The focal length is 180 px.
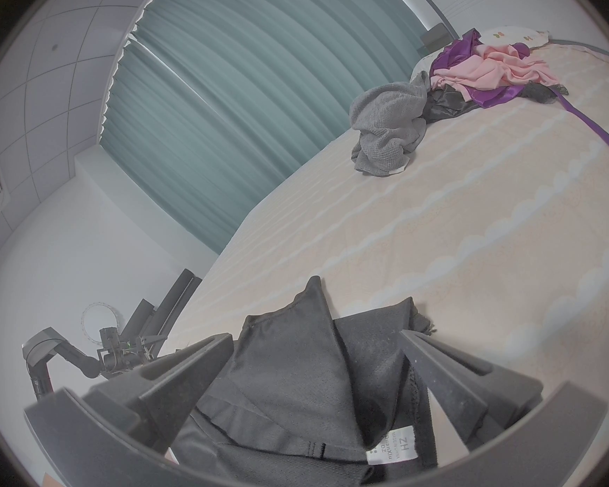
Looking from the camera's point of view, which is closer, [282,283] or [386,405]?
[386,405]

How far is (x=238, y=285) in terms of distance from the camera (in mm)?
430

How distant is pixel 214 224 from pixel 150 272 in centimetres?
101.6

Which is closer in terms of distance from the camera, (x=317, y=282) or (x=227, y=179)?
(x=317, y=282)

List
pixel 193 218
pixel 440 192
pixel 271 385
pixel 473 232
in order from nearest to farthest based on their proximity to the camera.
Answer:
1. pixel 473 232
2. pixel 271 385
3. pixel 440 192
4. pixel 193 218

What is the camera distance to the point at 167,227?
2.116m

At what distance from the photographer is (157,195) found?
1984 millimetres

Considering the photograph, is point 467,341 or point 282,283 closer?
point 467,341

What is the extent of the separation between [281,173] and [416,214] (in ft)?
5.243

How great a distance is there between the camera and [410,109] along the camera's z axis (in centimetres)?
25.2

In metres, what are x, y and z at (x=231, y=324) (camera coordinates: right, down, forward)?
(-0.139, 0.152, 0.314)

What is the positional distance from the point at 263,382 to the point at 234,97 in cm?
178.3

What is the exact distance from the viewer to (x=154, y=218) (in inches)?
79.02

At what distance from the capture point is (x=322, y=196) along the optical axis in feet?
1.388

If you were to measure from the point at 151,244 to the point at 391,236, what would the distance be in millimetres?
2671

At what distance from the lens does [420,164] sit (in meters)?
0.223

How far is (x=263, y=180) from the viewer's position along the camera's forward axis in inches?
66.71

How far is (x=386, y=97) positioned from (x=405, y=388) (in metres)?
0.404

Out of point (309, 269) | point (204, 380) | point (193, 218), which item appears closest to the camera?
point (204, 380)

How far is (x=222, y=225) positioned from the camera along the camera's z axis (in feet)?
7.260

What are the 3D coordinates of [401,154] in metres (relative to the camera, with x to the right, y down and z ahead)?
(0.145, -0.133, 0.235)

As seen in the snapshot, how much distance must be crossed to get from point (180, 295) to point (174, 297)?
0.286ft

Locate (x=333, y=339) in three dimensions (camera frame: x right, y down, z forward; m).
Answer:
(0.023, 0.076, 0.132)
